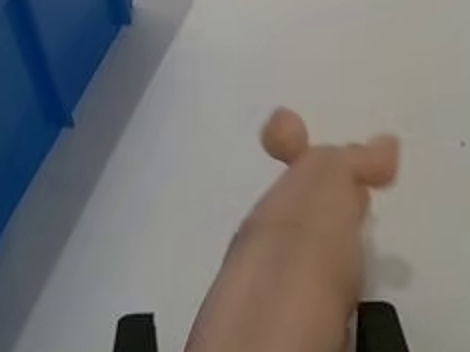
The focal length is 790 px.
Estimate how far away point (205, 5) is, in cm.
27.4
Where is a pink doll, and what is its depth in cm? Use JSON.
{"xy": [271, 315], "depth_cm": 14.4}
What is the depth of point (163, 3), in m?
0.28
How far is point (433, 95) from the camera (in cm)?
24.2
